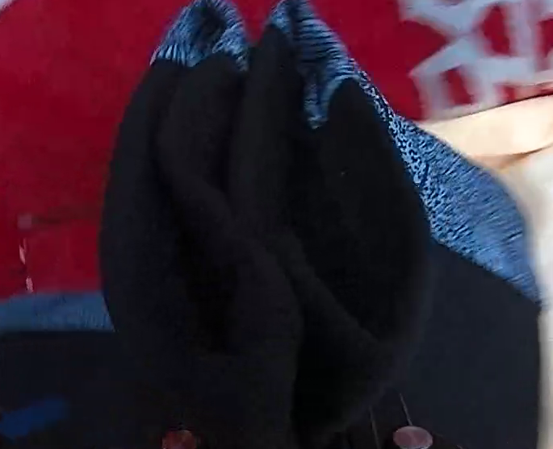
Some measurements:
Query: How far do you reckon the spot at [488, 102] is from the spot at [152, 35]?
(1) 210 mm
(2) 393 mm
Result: (1) 210 mm
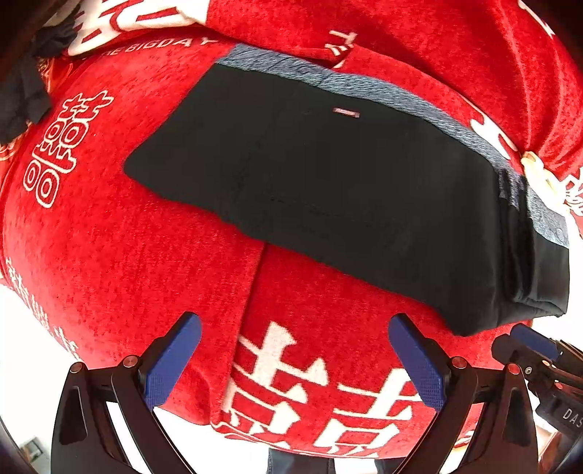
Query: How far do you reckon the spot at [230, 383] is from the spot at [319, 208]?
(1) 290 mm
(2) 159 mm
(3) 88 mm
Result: (2) 159 mm
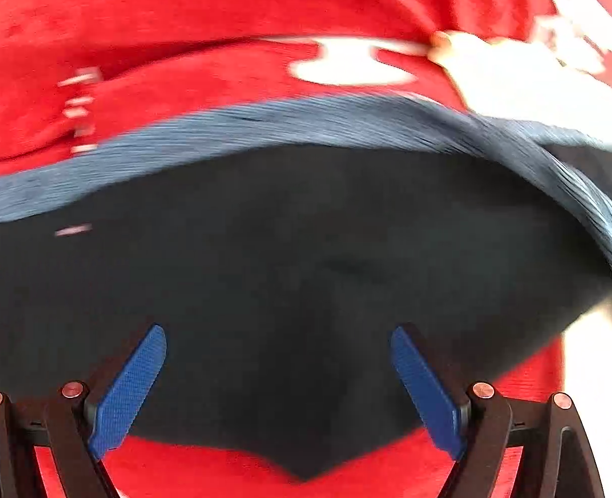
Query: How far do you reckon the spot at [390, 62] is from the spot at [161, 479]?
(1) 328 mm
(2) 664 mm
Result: (1) 328 mm
